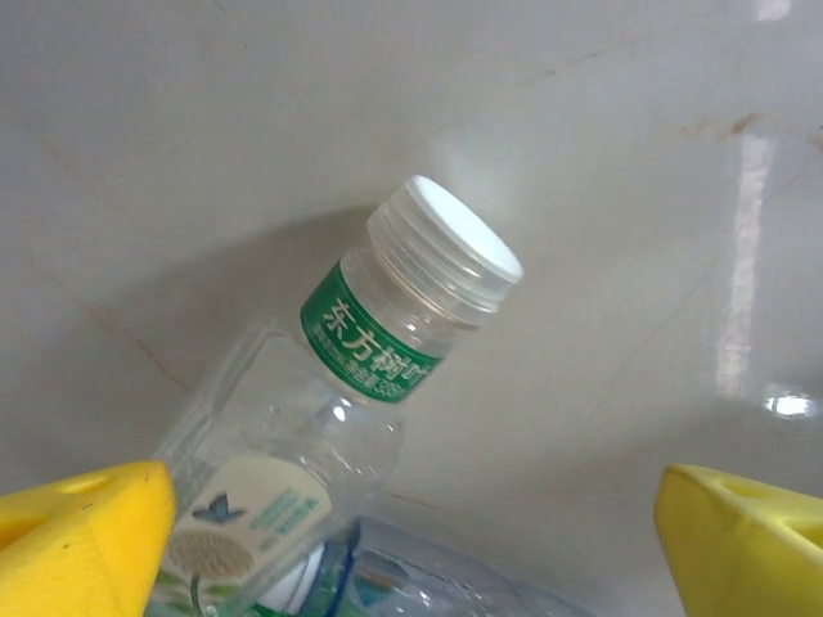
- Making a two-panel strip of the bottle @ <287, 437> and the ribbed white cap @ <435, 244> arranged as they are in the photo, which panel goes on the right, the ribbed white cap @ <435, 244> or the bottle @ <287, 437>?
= the ribbed white cap
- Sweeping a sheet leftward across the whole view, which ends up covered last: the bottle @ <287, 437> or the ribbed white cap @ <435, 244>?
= the bottle
